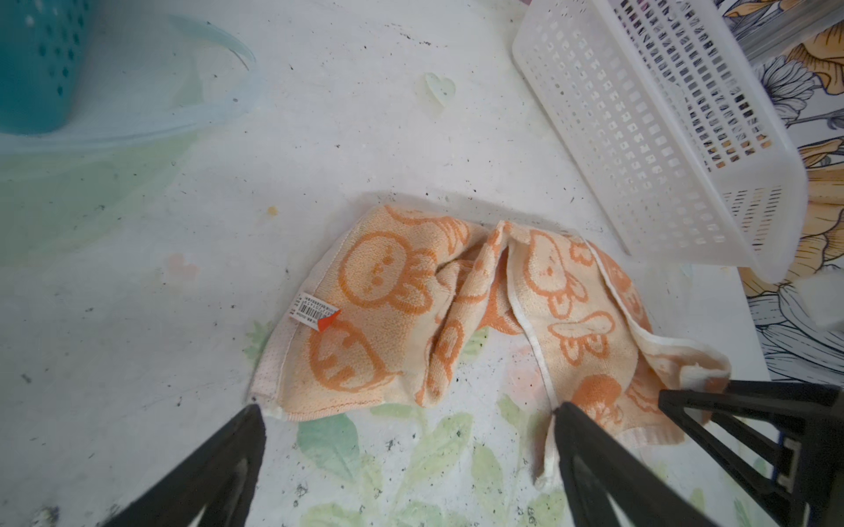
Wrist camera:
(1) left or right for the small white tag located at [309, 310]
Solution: Left.
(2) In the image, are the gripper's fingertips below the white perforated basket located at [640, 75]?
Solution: Yes.
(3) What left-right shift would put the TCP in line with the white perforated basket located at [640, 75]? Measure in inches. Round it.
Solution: Should be 7 in right.
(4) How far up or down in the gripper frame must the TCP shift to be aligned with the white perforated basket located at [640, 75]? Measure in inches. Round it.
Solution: Move 4 in up.
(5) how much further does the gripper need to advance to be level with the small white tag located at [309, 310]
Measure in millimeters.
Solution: Looks like 86 mm.
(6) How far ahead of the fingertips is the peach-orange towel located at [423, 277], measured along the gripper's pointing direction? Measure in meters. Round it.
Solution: 0.10 m more.
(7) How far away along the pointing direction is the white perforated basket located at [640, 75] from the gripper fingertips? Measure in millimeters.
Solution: The white perforated basket located at [640, 75]: 206 mm.
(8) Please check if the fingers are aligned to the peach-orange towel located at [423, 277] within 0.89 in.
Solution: yes
